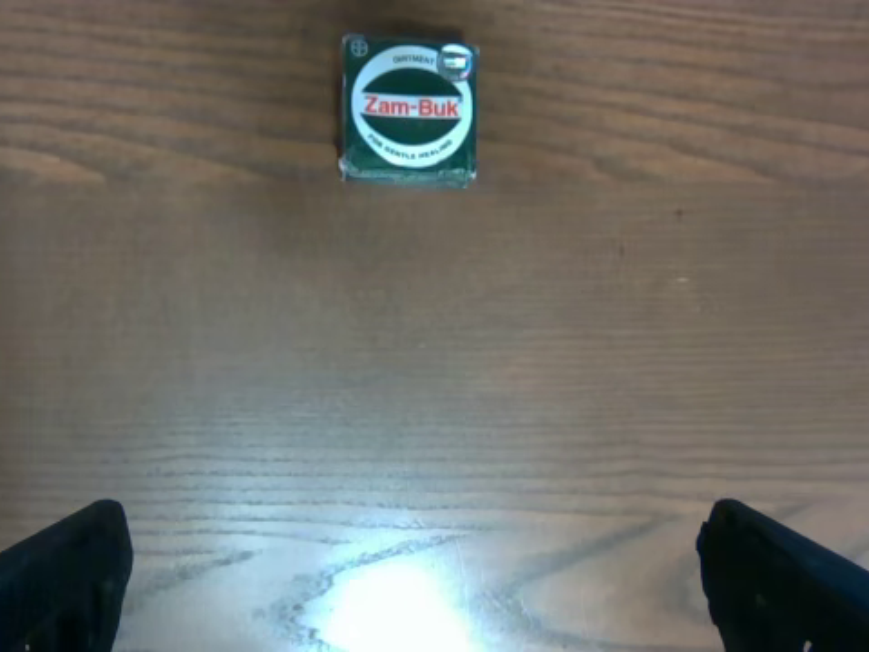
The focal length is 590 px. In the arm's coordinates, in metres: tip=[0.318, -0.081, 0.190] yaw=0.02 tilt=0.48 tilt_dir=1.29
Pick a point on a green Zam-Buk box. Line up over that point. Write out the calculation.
Green Zam-Buk box: pixel (410, 78)
Where the gripper would land: (348, 394)
Gap right in the picture ≈ 0.025 m
Gap up in the picture ≈ 0.149 m
Picture right, in the arm's axes = (cos(yaw), sin(yaw)) = (cos(0.02), sin(0.02)) = (1.000, 0.020)
Picture up, in the arm's axes = (-sin(yaw), cos(yaw)) = (-0.020, 1.000)
Move = gap right · picture right + gap up · picture up = 0.025 · (1.000, 0.020) + 0.149 · (-0.020, 1.000) = (0.022, 0.149) m
Goal = tip + move = (0.318, -0.081) + (0.022, 0.149) = (0.340, 0.068) m
Distance to move = √(0.022² + 0.149²) = 0.151 m
Lined up to begin with (within 0.02 m)? 0.151 ≥ 0.02, so no
